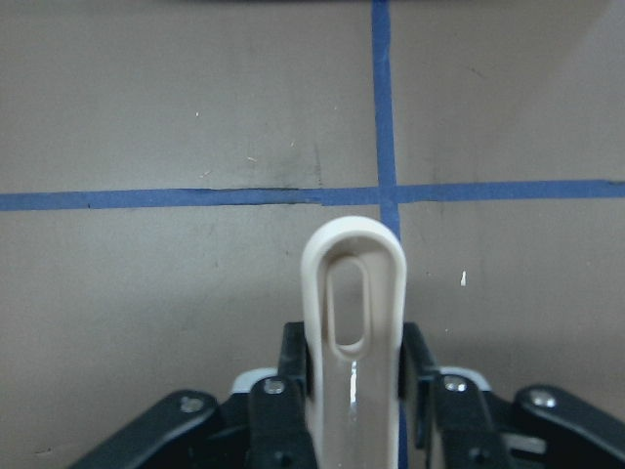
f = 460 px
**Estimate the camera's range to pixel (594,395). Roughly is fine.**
24 cm

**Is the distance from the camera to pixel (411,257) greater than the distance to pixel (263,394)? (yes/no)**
Yes

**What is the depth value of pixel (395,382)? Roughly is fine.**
15 cm

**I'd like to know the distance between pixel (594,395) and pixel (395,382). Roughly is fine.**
16 cm

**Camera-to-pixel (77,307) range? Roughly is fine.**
25 cm

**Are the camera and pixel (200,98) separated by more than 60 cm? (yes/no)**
No

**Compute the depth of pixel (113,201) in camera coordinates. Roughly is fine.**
26 cm

